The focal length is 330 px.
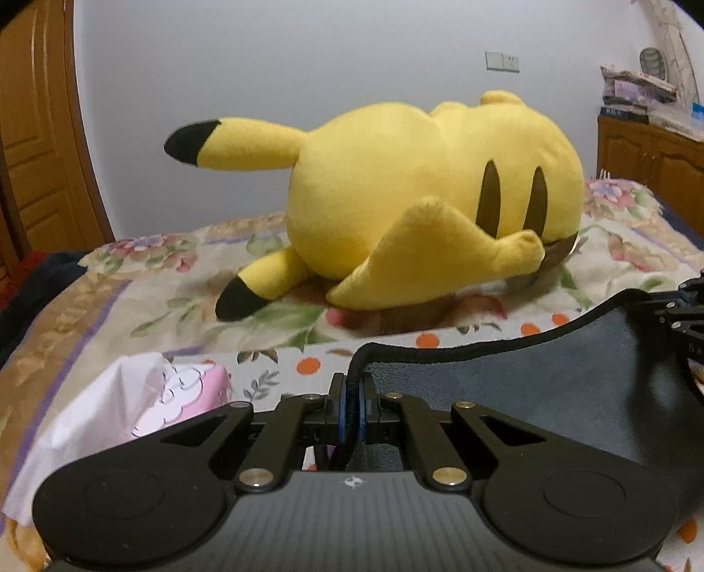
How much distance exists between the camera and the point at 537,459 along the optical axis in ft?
0.20

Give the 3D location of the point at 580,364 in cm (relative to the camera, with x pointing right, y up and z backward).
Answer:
(16.9, -4.5, -20.2)

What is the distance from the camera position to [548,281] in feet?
1.29

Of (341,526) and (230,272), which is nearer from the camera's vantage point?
(341,526)

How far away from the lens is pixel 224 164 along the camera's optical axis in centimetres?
32.0

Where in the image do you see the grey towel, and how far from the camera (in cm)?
[550, 396], 19.2 cm

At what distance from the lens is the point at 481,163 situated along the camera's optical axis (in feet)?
1.06

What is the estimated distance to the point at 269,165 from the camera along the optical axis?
1.097 feet

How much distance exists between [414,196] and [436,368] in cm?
18.6

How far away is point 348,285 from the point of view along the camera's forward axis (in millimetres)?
325

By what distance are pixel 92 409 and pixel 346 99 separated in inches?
55.06

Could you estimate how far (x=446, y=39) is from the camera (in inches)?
40.19

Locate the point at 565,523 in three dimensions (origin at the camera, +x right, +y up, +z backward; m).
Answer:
(0.037, -0.038, -0.039)

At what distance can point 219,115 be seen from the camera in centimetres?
115.5

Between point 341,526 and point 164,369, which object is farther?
point 164,369

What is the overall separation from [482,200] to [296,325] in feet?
0.82

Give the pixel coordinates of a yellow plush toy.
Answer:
[423,194]

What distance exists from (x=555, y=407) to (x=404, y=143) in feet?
0.93
